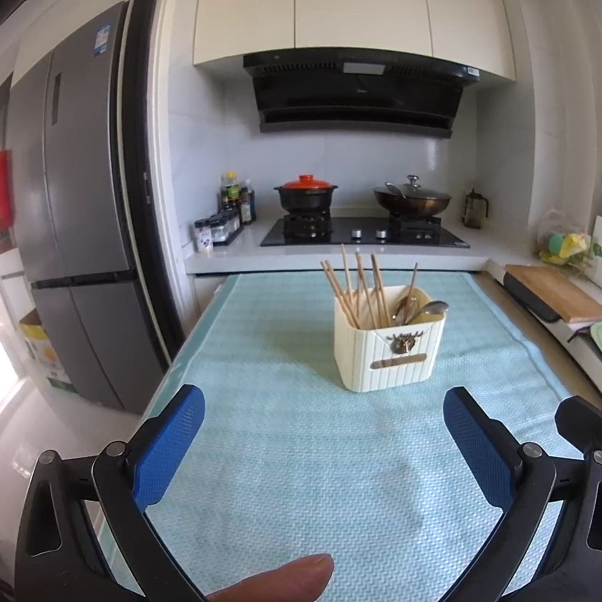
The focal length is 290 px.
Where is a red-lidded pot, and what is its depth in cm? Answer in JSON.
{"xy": [305, 195], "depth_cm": 100.9}
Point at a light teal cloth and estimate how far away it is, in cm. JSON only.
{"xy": [295, 465], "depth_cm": 34.0}
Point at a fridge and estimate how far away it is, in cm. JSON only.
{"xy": [84, 222], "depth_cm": 73.3}
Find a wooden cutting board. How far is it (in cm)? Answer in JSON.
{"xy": [549, 285], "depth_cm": 61.9}
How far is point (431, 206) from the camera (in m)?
0.98
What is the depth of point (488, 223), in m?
1.18
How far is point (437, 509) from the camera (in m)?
0.27
